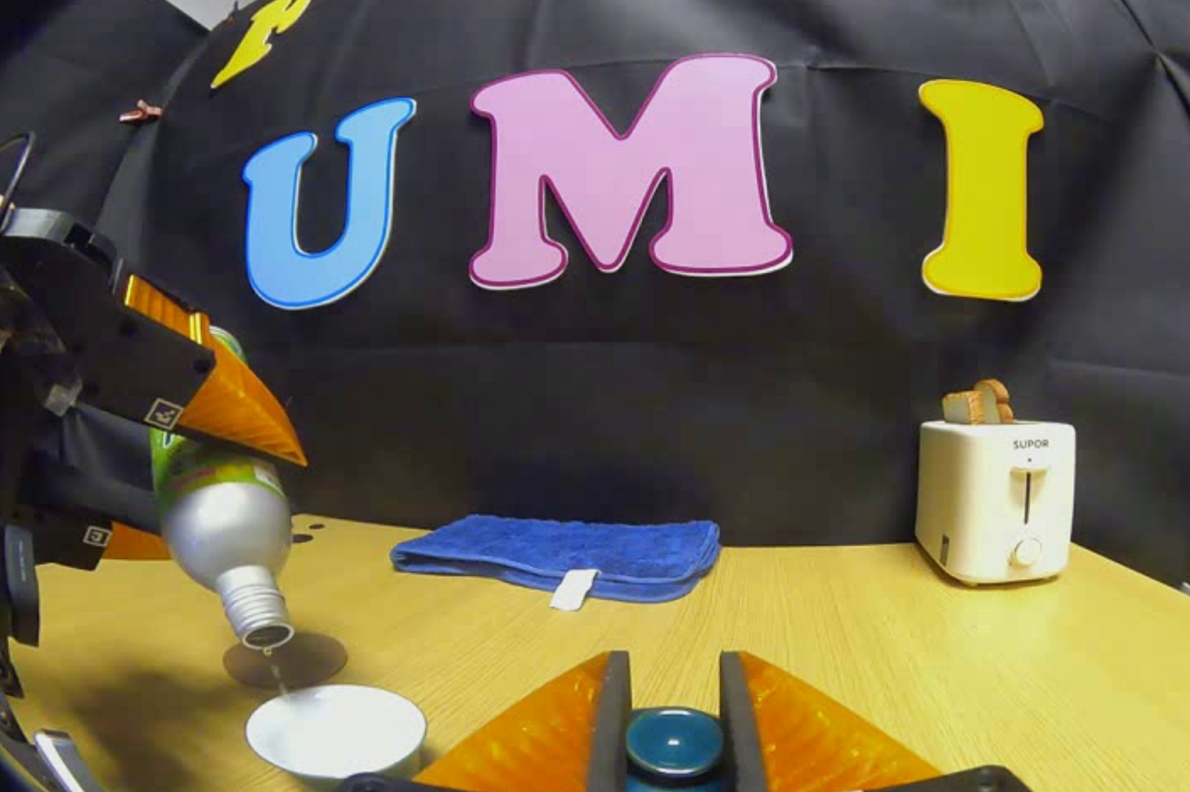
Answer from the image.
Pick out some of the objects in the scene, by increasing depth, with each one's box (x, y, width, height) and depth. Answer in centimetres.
- white toaster: [915, 421, 160, 164]; 44.1 cm
- yellow letter I: [919, 79, 124, 223]; 54.7 cm
- pink letter M: [470, 54, 322, 236]; 54.9 cm
- blue towel: [391, 514, 329, 88]; 55.3 cm
- blue letter U: [243, 98, 172, 212]; 62.9 cm

